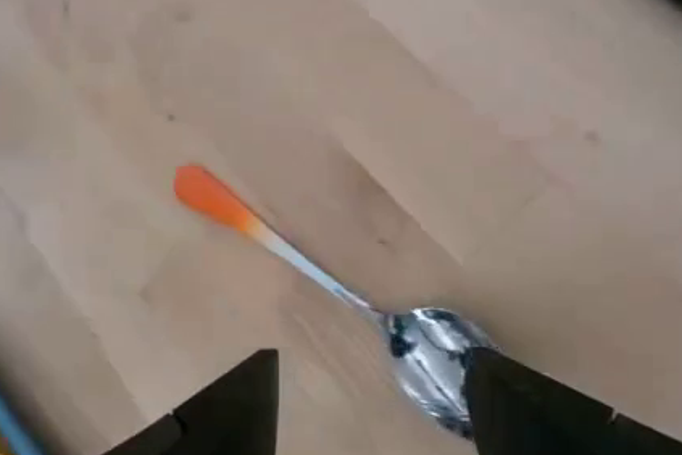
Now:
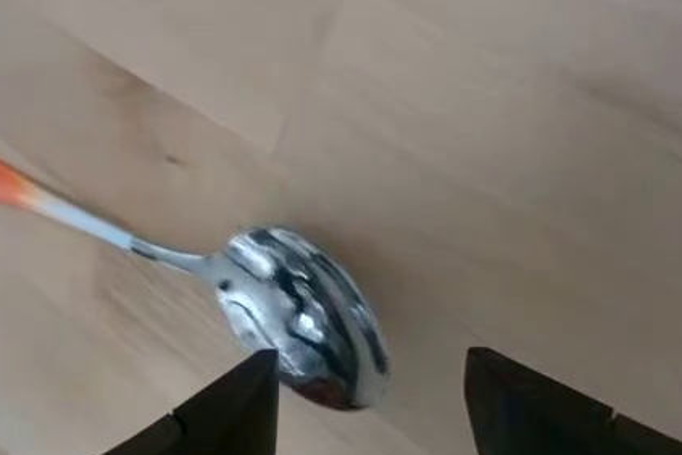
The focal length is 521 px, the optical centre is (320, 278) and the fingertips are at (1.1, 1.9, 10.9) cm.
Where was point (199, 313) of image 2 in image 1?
[364, 349]
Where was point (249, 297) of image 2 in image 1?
[427, 359]
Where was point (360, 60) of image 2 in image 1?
[548, 226]
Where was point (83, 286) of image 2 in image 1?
[271, 302]
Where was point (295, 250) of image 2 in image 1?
[470, 334]
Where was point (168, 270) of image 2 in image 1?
[353, 313]
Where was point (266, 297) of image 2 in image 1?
[443, 364]
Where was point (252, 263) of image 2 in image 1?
[435, 335]
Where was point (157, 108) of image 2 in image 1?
[381, 206]
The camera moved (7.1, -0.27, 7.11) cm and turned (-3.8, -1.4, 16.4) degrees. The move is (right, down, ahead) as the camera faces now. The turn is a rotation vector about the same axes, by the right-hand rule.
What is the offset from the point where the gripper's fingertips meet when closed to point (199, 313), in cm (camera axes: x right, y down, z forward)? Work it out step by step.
Same point in image 1: (364, 349)
Lens distortion: small
Without the rotation = (364, 349) rotated by (3.8, 1.4, -16.4) degrees = (390, 298)
Disparity in x = 390 - 199 = 191 px
Pixels from centre = 390 - 320 = 70 px
Depth = (focal length * move right - pixels from centre * move ahead) / disparity = (521 * 7.1 - 70 * 7.11) / 191 = (3699.1 - 497.7) / 191 = 3201.4 / 191 = 16.8 cm
Right of the camera = (x - centre x) * depth / focal length = (199 - 320) * 16.8 / 521 = -3.9 cm
Down from the camera = (y - centre y) * depth / focal length = (313 - 278) * 16.8 / 521 = 1.1 cm
From the fingertips = (right, down, depth) - fingertips = (-3.9, 1.1, 16.8) - (1.1, 1.9, 10.9) = (-5.0, -0.8, 5.9) cm
Between the fingers? no
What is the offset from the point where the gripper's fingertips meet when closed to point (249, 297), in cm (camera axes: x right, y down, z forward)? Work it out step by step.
Same point in image 1: (427, 359)
Lens distortion: small
Without the rotation = (427, 359) rotated by (3.8, 1.4, -16.4) degrees = (453, 290)
Disparity in x = 453 - 249 = 204 px
Pixels from centre = 453 - 320 = 133 px
Depth = (focal length * move right - pixels from centre * move ahead) / disparity = (521 * 7.1 - 133 * 7.11) / 204 = (3699.1 - 945.63) / 204 = 2753.47 / 204 = 13.5 cm
Right of the camera = (x - centre x) * depth / focal length = (249 - 320) * 13.5 / 521 = -1.8 cm
Down from the camera = (y - centre y) * depth / focal length = (297 - 278) * 13.5 / 521 = 0.5 cm
From the fingertips = (right, down, depth) - fingertips = (-1.8, 0.5, 13.5) - (1.1, 1.9, 10.9) = (-2.9, -1.4, 2.6) cm
Between the fingers? no
